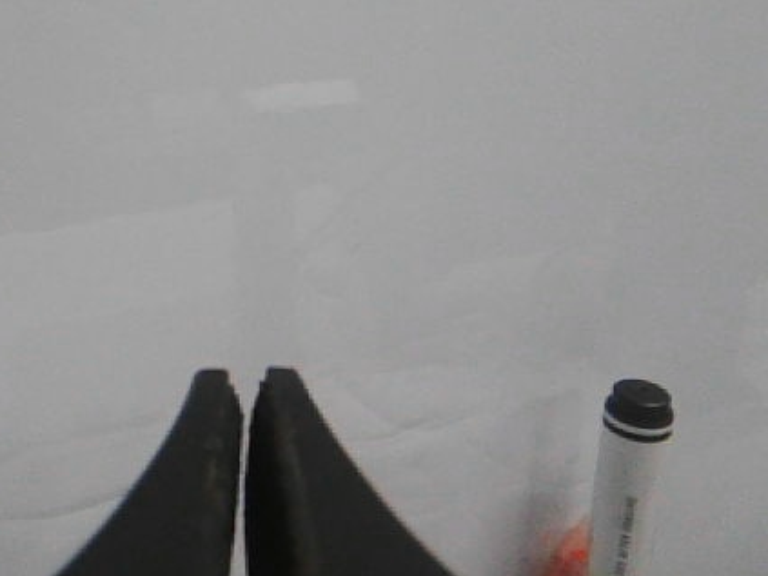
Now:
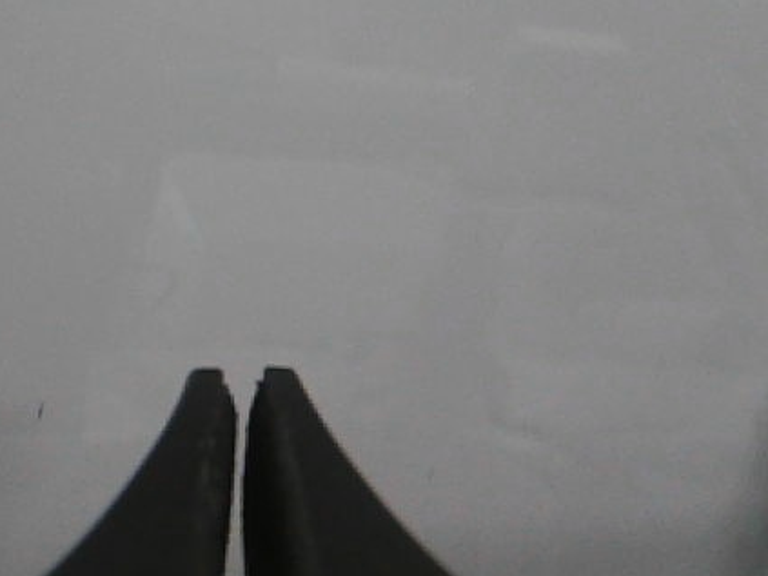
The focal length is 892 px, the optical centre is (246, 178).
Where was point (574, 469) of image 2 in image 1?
out of view
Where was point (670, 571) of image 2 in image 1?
out of view
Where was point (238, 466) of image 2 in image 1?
moved
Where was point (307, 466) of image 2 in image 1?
on the gripper
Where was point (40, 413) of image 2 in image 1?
out of view
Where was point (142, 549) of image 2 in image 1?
on the gripper
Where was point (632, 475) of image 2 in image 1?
out of view
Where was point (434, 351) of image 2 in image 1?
out of view
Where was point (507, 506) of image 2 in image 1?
out of view
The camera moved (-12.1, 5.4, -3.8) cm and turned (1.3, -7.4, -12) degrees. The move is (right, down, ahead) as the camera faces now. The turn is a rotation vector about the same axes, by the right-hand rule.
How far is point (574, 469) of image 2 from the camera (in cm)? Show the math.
Same point in image 1: out of view, so can't triangulate
Depth by eye ~ 25.2 cm
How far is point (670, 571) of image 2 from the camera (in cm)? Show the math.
Same point in image 1: out of view, so can't triangulate
Depth by eye ~ 27.2 cm
